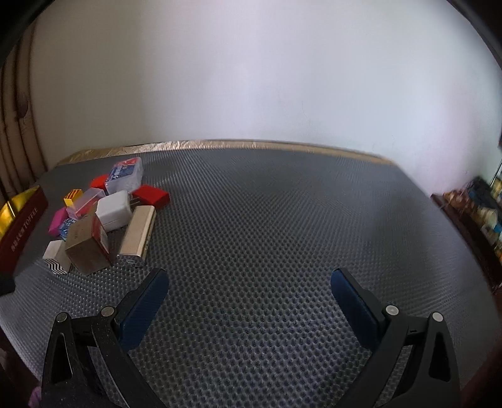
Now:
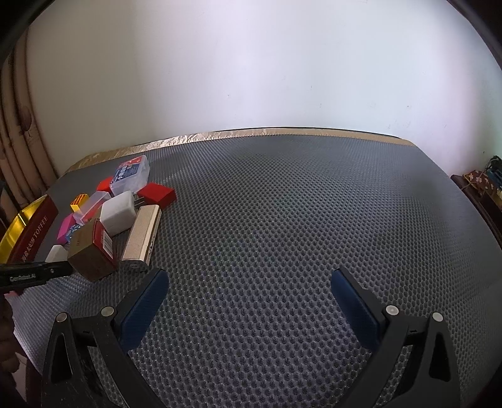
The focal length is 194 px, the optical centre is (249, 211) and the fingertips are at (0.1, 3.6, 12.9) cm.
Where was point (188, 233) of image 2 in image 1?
[182, 234]
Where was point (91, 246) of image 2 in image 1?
[89, 240]
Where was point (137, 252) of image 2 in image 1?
[134, 248]
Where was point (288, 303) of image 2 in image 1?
[284, 304]
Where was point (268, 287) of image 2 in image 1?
[265, 290]
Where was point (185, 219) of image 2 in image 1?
[178, 221]
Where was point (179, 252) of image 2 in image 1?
[173, 250]
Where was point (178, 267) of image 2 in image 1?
[174, 265]
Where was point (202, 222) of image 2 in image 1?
[196, 225]
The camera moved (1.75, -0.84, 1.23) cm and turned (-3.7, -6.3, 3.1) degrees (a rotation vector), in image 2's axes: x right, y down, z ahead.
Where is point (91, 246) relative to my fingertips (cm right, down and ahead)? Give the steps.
Same point in image 1: (89, 240)
Lens distortion: too large to triangulate
Depth ≈ 14.2 cm
Right of the camera ≈ -15.7 cm
Down from the camera ≈ 3.5 cm
Offset = (right, down, depth) − fingertips = (-15.7, 3.5, 14.2) − (0.1, 3.6, 12.9) = (-15.8, -0.1, 1.3) cm
Between the fingers? no
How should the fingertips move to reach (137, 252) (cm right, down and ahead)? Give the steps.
Same point in image 1: (134, 248)
Lens distortion: large, but it has little effect on this depth
Without the rotation = (134, 248) rotated by (3.7, 6.3, -3.1) degrees = (164, 239)
Shift in x = 164 − 137 = 27 px
Pixels from centre = 164 − 249 = -85 px
Depth = (focal length × move right − pixels from centre × move ahead) / shift = (194 × 1.75 − (-85) × 1.23) / 27 = (339.5 − (-104.55)) / 27 = 444.05 / 27 = 16.4 cm
Right of the camera ≈ -11.0 cm
Down from the camera ≈ 4.1 cm
Offset = (right, down, depth) − fingertips = (-11.0, 4.1, 16.4) − (0.1, 3.6, 12.9) = (-11.1, 0.5, 3.5) cm
Between the fingers? no
